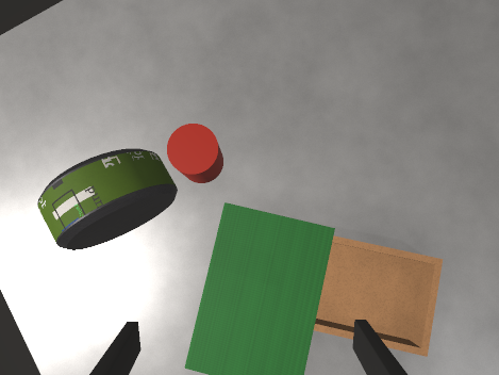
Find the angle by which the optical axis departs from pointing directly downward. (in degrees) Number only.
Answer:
8
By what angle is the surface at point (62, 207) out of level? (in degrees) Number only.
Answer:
18
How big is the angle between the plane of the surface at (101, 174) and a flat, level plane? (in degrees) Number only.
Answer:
21
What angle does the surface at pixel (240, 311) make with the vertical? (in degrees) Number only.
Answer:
90
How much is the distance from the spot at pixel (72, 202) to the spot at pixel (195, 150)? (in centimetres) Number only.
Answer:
8.5
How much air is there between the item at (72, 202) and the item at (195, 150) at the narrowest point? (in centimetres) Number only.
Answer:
0.5
